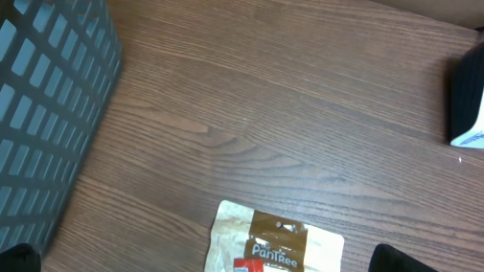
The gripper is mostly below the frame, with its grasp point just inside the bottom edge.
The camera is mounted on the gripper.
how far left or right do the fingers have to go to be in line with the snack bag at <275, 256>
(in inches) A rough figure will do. Right by 4 inches.
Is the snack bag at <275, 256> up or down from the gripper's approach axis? Down.
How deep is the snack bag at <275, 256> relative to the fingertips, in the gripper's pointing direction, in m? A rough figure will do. 0.20 meters.
